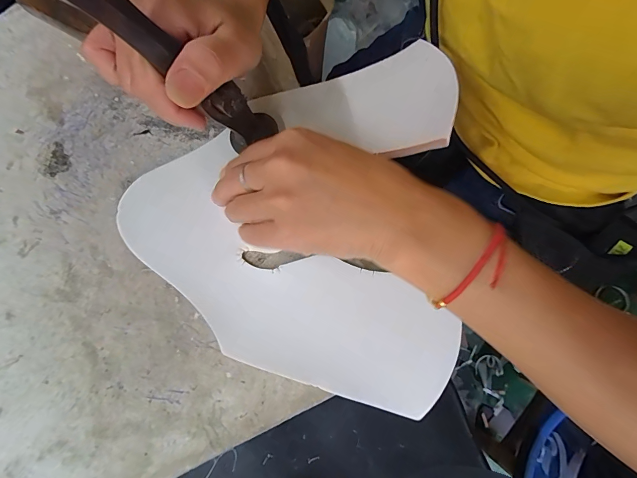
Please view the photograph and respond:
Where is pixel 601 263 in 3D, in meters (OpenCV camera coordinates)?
(0.285, 0.025, 0.345)

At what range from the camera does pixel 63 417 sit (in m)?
0.233

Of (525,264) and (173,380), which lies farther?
(173,380)

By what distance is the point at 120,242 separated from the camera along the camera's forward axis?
0.254 m

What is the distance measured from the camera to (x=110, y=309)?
0.245m

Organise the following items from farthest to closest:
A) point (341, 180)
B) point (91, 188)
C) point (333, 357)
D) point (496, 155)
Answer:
point (496, 155) > point (91, 188) > point (333, 357) > point (341, 180)

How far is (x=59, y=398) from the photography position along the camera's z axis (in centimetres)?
23.6

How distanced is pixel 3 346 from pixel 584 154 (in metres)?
0.448

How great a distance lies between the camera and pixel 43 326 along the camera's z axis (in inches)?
9.66

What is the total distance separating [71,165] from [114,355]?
0.150 metres

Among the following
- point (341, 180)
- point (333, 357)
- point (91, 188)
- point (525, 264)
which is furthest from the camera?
point (91, 188)

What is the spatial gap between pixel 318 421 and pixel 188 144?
23.0cm

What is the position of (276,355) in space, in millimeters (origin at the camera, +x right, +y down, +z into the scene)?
(-28, 78, 229)

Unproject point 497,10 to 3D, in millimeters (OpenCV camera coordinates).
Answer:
(95, -121, 181)

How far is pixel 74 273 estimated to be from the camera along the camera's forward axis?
252mm

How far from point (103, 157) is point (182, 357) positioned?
0.167 meters

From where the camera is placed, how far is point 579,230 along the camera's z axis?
35.0cm

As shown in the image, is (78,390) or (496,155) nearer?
(78,390)

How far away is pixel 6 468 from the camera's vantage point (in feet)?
0.745

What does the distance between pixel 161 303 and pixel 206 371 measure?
5.8 centimetres

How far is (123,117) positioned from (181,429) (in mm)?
237

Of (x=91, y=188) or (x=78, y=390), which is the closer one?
(x=78, y=390)

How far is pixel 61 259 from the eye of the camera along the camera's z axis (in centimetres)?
25.4
